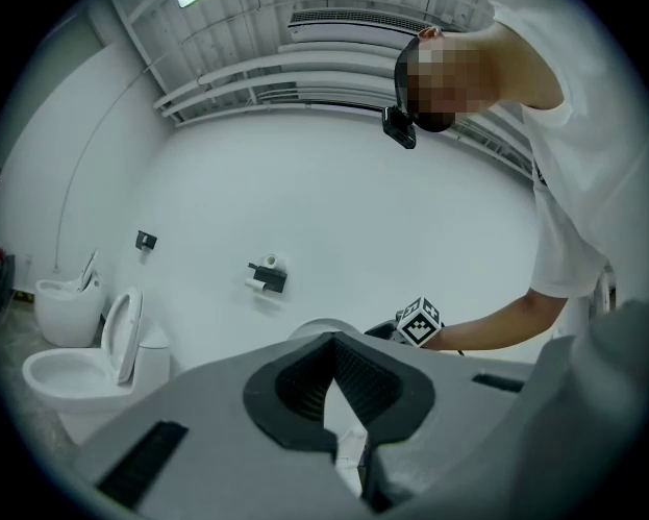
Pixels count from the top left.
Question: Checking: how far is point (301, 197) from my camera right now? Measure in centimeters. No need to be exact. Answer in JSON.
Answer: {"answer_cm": 88}

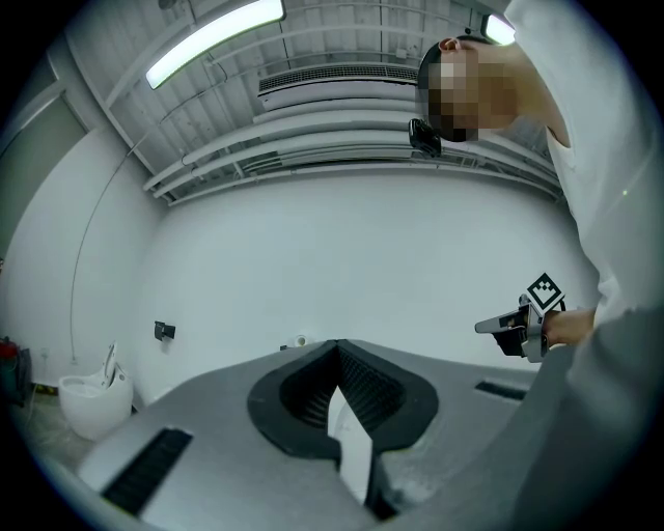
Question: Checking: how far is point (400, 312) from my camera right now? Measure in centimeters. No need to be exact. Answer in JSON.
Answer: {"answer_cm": 79}

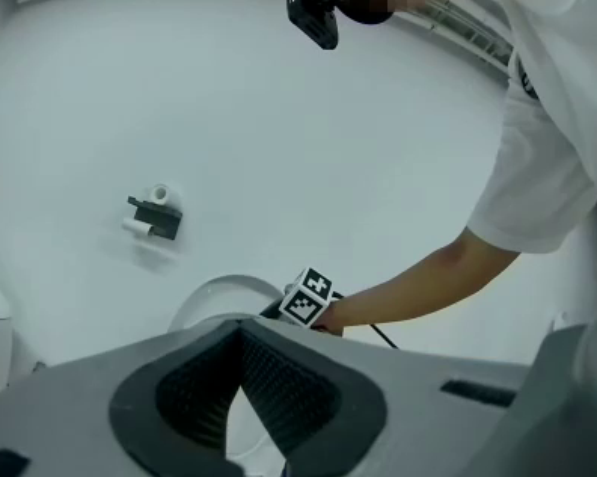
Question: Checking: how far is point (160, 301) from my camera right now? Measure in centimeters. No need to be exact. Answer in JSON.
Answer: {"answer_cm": 67}

